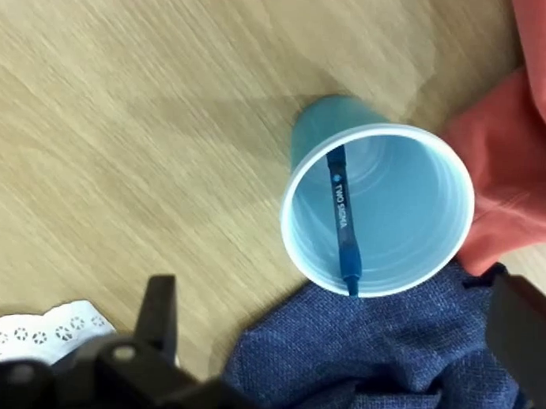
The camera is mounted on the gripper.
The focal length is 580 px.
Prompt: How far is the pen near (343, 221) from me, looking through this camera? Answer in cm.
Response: It's 33 centimetres away.

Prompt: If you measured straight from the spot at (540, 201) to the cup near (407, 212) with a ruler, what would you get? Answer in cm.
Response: Roughly 9 centimetres in a straight line.

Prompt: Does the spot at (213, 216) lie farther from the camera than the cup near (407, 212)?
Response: yes

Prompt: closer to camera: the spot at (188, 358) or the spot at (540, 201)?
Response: Going with the spot at (540, 201).

